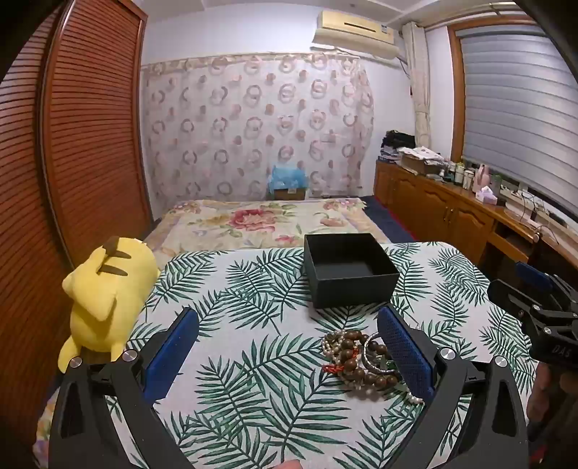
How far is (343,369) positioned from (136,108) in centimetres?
143.8

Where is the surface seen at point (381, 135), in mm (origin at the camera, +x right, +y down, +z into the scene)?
(997, -1186, 2028)

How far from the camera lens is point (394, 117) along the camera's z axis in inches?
75.51

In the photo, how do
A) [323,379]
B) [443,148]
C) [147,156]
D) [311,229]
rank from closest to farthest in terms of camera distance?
[323,379]
[311,229]
[443,148]
[147,156]

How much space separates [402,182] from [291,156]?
3.593 feet

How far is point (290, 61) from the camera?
5.161 ft

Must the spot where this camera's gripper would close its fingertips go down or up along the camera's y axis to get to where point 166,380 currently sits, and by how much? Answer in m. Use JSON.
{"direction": "down", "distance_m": 0.019}

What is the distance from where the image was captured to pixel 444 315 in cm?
28.3

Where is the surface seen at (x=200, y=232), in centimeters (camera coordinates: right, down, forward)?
(-46.2, -7.0, 109.9)

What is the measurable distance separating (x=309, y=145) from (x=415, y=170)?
1.044 m

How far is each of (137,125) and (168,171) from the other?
105.2cm

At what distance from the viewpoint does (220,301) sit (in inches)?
12.80

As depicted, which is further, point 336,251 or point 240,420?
point 336,251

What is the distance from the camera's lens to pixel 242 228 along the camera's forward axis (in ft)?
3.860

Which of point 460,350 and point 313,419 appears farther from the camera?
point 460,350

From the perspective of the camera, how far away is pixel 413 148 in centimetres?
182.6

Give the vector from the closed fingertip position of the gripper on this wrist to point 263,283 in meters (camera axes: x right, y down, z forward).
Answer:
(-0.041, 0.028, 0.234)

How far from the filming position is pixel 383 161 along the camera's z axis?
207.8cm

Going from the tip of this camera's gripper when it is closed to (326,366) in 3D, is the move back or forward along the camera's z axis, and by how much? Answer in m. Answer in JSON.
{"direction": "forward", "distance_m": 0.098}

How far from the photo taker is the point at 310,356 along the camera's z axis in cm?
24.6

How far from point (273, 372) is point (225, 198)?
6.905 ft

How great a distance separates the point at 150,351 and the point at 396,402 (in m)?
0.246

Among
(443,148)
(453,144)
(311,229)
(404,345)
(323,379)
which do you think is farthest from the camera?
(443,148)

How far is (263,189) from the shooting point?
2.171 m

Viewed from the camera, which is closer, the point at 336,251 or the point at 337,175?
the point at 336,251

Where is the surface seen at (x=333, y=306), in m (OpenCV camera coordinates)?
(0.067, 0.090, 0.315)

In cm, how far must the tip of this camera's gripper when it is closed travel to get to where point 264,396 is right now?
14.7
